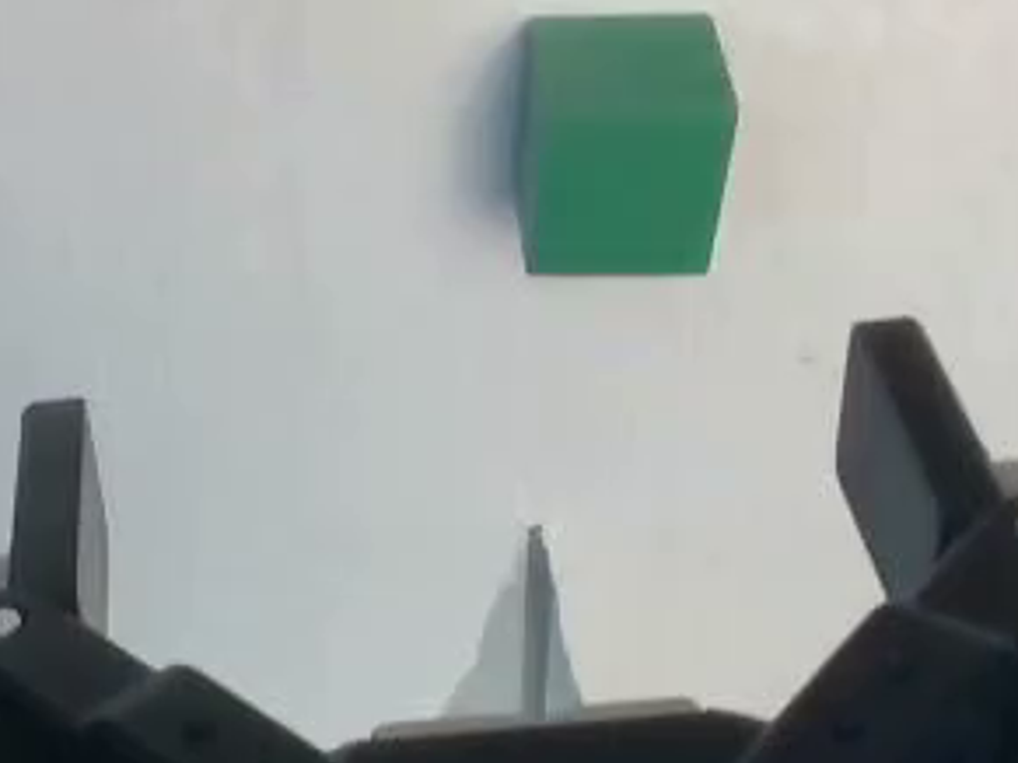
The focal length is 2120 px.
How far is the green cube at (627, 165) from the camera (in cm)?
55.7
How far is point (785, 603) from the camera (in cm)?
72.2
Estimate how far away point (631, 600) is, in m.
0.723
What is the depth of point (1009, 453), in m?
0.673
